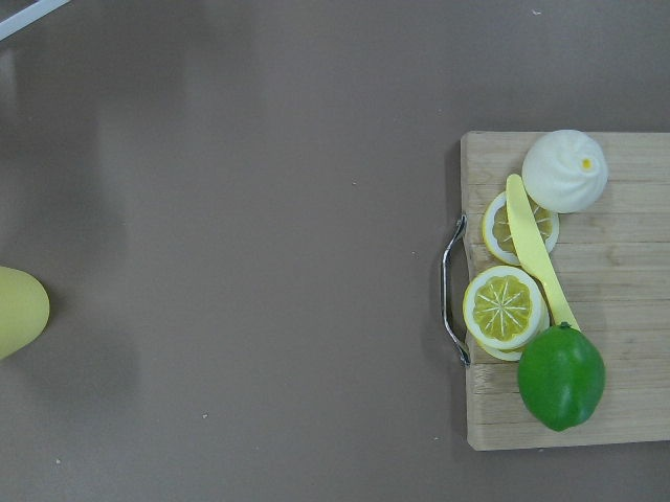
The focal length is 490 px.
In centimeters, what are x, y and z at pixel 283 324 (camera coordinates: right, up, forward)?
(-3.9, -5.3, 36.5)

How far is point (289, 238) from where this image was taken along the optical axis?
36.7 centimetres

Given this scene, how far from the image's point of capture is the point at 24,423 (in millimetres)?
348

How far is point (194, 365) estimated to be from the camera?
35.9 centimetres

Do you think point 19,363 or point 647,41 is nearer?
point 19,363

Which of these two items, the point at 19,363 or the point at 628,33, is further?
the point at 628,33

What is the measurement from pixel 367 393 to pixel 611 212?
231mm

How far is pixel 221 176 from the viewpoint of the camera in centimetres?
36.4

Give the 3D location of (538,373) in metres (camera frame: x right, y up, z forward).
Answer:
(0.135, -0.080, 0.325)

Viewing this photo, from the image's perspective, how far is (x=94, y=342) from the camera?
35.4 cm

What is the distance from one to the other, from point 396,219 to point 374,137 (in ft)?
0.213

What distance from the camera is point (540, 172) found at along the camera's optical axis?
33.8 centimetres

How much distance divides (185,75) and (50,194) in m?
0.131

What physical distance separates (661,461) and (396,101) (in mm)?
354

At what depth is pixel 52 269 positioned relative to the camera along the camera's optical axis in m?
0.353

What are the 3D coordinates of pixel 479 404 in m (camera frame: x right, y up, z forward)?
(0.106, -0.111, 0.358)

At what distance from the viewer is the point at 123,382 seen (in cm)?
35.5

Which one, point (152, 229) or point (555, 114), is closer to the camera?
point (152, 229)

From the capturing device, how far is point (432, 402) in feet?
1.220

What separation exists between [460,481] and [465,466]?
1.2 cm

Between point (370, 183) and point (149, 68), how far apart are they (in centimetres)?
18.6
